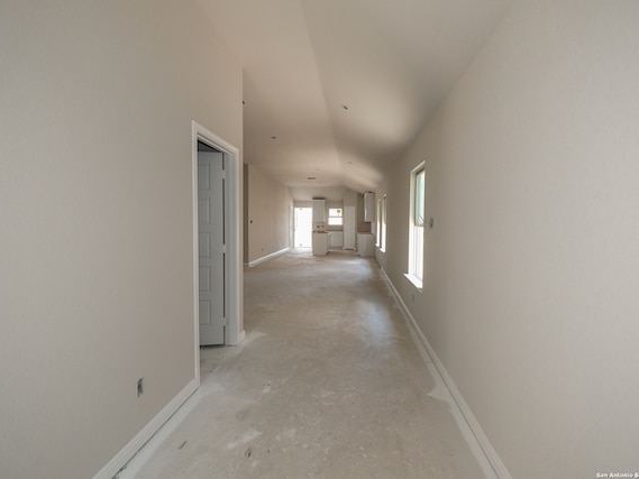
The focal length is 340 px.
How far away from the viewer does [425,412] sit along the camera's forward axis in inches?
88.4

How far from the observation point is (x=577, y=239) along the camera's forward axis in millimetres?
1081

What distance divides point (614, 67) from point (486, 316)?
4.34 feet

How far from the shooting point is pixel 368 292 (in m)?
6.17

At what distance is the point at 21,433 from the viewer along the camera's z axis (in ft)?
4.01

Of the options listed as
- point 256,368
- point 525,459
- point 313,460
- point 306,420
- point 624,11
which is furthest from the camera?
point 256,368

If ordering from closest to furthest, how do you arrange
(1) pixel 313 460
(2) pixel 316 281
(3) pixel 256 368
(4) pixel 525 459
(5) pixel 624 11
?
(5) pixel 624 11, (4) pixel 525 459, (1) pixel 313 460, (3) pixel 256 368, (2) pixel 316 281

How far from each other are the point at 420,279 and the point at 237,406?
9.43 feet

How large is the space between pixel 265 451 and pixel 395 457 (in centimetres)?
72

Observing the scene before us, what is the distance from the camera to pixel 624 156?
89 cm

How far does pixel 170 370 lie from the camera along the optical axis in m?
2.22

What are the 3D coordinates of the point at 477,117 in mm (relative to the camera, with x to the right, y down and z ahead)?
(979, -754, 2028)

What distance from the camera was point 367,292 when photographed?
617 centimetres

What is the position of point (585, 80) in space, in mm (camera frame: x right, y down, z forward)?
(860, -514, 1047)

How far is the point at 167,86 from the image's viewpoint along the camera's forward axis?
211 cm

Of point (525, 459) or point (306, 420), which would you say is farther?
point (306, 420)

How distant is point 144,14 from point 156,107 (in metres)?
0.47

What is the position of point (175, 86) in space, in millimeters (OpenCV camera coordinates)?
(-919, -981, 2198)

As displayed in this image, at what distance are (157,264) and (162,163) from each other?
614mm

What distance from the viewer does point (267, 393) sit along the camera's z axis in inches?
99.8

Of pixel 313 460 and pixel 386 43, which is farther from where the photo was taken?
pixel 386 43

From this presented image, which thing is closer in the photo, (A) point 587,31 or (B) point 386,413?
(A) point 587,31

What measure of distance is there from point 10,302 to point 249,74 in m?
3.13
